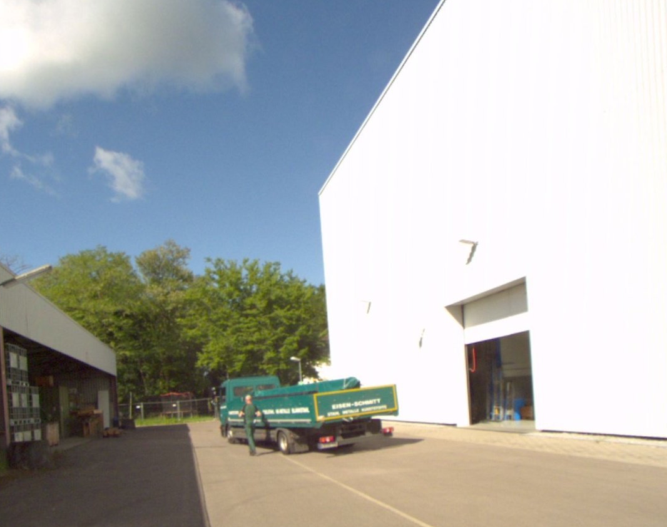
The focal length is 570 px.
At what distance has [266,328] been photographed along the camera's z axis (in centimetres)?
5325

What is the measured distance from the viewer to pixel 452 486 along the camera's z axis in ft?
32.0

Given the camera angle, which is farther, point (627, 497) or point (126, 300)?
point (126, 300)

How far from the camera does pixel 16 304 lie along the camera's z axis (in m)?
15.8

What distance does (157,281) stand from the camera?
6068 centimetres

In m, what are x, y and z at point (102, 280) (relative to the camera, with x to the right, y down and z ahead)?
(-20.75, 1.24, 49.29)

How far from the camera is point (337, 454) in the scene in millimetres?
16008

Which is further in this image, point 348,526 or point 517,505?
point 517,505

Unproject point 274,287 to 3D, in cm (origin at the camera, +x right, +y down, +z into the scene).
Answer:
(-585, 216, 5327)

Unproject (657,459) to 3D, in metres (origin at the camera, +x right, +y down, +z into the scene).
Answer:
(5.83, 3.62, 10.94)

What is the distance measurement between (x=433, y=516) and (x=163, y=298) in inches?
2048

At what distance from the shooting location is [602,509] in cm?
734

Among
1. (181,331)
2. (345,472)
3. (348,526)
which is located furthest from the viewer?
(181,331)

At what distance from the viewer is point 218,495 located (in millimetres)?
9418

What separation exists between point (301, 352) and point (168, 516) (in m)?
43.8

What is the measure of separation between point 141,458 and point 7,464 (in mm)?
4356

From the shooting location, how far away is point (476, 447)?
1467 centimetres

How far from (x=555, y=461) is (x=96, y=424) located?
27458 millimetres

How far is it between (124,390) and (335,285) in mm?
24303

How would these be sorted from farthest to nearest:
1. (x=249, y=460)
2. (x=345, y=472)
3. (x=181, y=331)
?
(x=181, y=331) > (x=249, y=460) > (x=345, y=472)

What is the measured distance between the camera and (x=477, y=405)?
25058mm

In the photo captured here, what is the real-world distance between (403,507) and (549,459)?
199 inches

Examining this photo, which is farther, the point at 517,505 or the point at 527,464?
the point at 527,464
